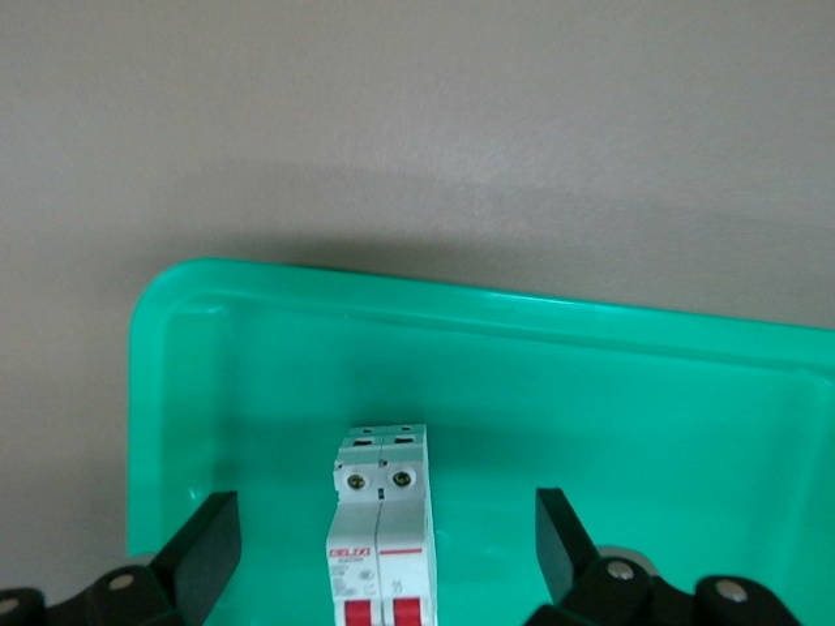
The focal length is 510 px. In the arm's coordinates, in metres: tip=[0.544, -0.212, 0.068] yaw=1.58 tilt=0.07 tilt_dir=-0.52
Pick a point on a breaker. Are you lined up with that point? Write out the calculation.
Breaker: at (381, 537)
Spot straight below the gripper: (394, 457)
Offset right in the picture ≈ -0.003 m
Offset up in the picture ≈ -0.018 m
Picture right, in the arm's axes = (cos(yaw), sin(yaw)) = (cos(1.58), sin(1.58)) = (-0.009, 1.000)
Picture up, in the arm's axes = (-sin(yaw), cos(yaw)) = (-1.000, -0.009)
Move = offset right × picture right + offset up × picture up = -0.003 × (-0.009, 1.000) + (-0.018) × (-1.000, -0.009) = (0.018, -0.003) m
Goal = tip + move = (0.544, -0.212) + (0.018, -0.003) = (0.562, -0.215) m
Length of the move = √(0.018² + (-0.003)²) = 0.018 m
Lined up (within 0.02 m)? 0.018 < 0.02, so yes
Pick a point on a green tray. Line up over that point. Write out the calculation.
Green tray: at (683, 429)
Spot straight below the gripper: (394, 457)
Offset right in the picture ≈ 0.130 m
Offset up in the picture ≈ -0.006 m (measured parallel to the ground, though from here the point appears above the landing spot)
Picture right, in the arm's axes = (cos(yaw), sin(yaw)) = (cos(1.58), sin(1.58)) = (-0.009, 1.000)
Picture up, in the arm's axes = (-sin(yaw), cos(yaw)) = (-1.000, -0.009)
Move = offset right × picture right + offset up × picture up = 0.130 × (-0.009, 1.000) + (-0.006) × (-1.000, -0.009) = (0.005, 0.130) m
Goal = tip + move = (0.544, -0.212) + (0.005, 0.130) = (0.549, -0.082) m
Length of the move = √(0.005² + 0.130²) = 0.130 m
Already lined up (within 0.02 m)? 0.130 ≥ 0.02, so no
